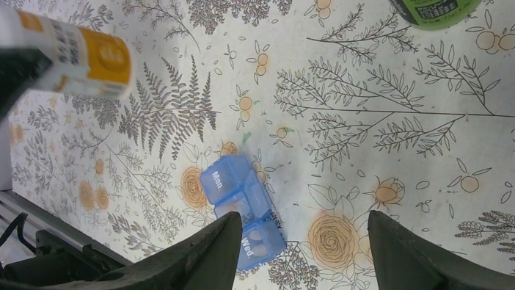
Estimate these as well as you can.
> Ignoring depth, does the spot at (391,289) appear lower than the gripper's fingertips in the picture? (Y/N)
Y.
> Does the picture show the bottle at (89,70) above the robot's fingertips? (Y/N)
Y.
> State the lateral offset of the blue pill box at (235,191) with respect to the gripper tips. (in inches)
Left by 2.1 in.
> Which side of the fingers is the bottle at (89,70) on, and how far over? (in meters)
Left by 0.153 m.
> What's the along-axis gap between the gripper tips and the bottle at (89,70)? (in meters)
Around 0.121 m.
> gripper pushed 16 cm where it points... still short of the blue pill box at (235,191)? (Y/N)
N.
